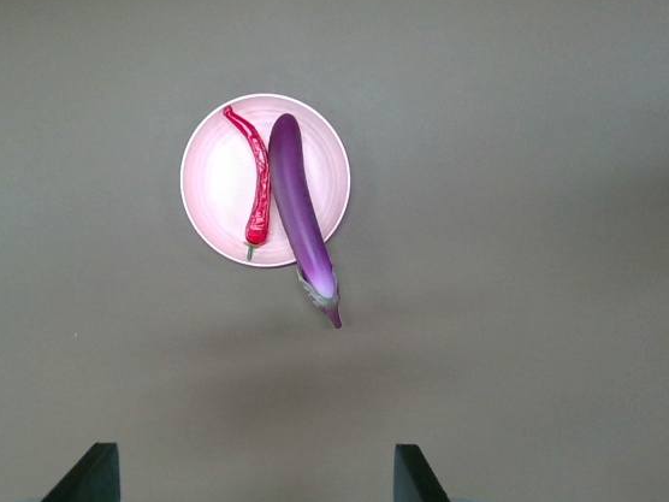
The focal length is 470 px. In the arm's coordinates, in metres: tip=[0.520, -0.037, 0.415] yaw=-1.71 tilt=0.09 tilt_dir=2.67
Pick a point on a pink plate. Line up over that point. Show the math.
Pink plate: at (218, 173)
Where the gripper would land: (289, 269)
Error right in the picture ≈ -0.082 m
Error up in the picture ≈ 0.118 m
Picture right, in the arm's axes = (cos(yaw), sin(yaw)) = (cos(-1.71), sin(-1.71)) = (-0.139, -0.990)
Picture up, in the arm's axes = (-sin(yaw), cos(yaw)) = (0.990, -0.139)
Move = error right * picture right + error up * picture up = -0.082 * (-0.139, -0.990) + 0.118 * (0.990, -0.139) = (0.128, 0.065) m
New position = tip + move = (0.520, -0.037) + (0.128, 0.065) = (0.648, 0.028) m
Distance to move = sqrt(0.128^2 + 0.065^2) = 0.144 m
Already lined up (within 0.02 m)? 0.144 >= 0.02, so no
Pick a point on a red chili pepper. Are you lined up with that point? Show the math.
Red chili pepper: at (261, 207)
Where the gripper would land: (289, 269)
Error right in the picture ≈ -0.031 m
Error up in the picture ≈ 0.077 m
Picture right, in the arm's axes = (cos(yaw), sin(yaw)) = (cos(-1.71), sin(-1.71)) = (-0.139, -0.990)
Picture up, in the arm's axes = (-sin(yaw), cos(yaw)) = (0.990, -0.139)
Move = error right * picture right + error up * picture up = -0.031 * (-0.139, -0.990) + 0.077 * (0.990, -0.139) = (0.081, 0.020) m
New position = tip + move = (0.520, -0.037) + (0.081, 0.020) = (0.601, -0.017) m
Distance to move = sqrt(0.081^2 + 0.020^2) = 0.083 m
Lined up (within 0.02 m)? 0.083 >= 0.02, so no
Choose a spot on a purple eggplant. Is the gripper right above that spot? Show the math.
Purple eggplant: at (285, 143)
Where the gripper would land: (289, 269)
Error right in the picture ≈ 0.000 m
Error up in the picture ≈ 0.146 m
Picture right, in the arm's axes = (cos(yaw), sin(yaw)) = (cos(-1.71), sin(-1.71)) = (-0.139, -0.990)
Picture up, in the arm's axes = (-sin(yaw), cos(yaw)) = (0.990, -0.139)
Move = error right * picture right + error up * picture up = 0.000 * (-0.139, -0.990) + 0.146 * (0.990, -0.139) = (0.145, -0.020) m
New position = tip + move = (0.520, -0.037) + (0.145, -0.020) = (0.665, -0.057) m
Distance to move = sqrt(0.145^2 + (-0.020)^2) = 0.146 m
Lined up (within 0.02 m)? 0.146 >= 0.02, so no
